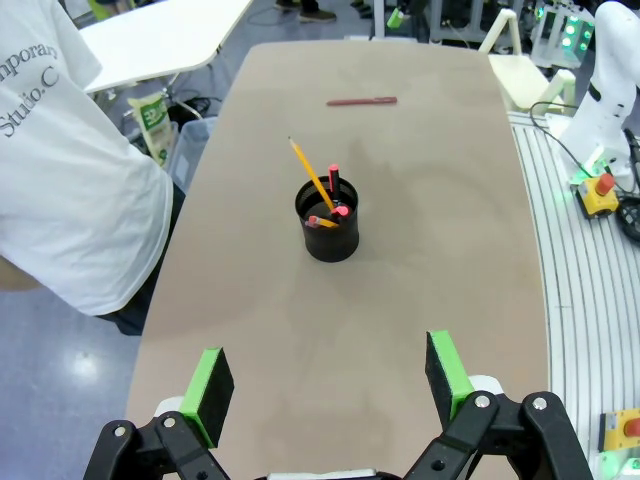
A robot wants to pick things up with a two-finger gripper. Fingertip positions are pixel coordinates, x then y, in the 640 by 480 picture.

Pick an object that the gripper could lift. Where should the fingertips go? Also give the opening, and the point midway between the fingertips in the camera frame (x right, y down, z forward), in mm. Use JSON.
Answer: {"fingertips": [[288, 230], [336, 186]], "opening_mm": 87, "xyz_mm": [-11, -51, 460]}

